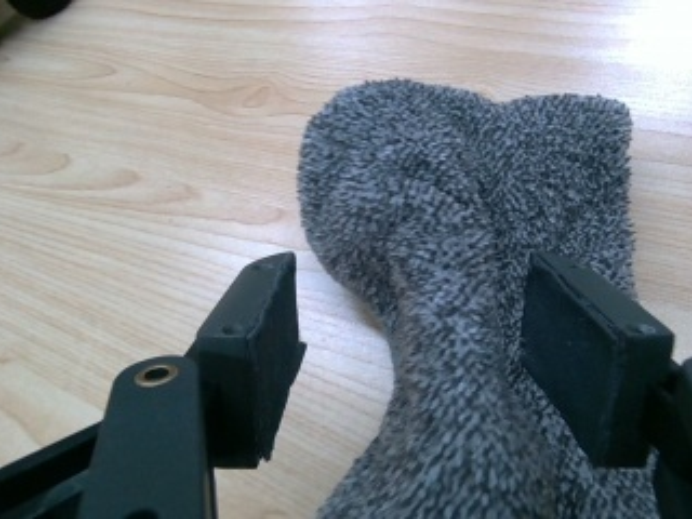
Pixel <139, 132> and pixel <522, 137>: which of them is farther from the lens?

Pixel <139, 132>

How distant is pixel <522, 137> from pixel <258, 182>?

11.4 cm

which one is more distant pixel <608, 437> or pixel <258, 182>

Pixel <258, 182>

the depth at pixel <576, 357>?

7.7 cm

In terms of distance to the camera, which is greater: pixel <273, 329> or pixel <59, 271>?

Pixel <59, 271>

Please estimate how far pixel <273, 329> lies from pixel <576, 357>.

5.2 cm

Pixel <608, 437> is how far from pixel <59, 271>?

22.2 cm

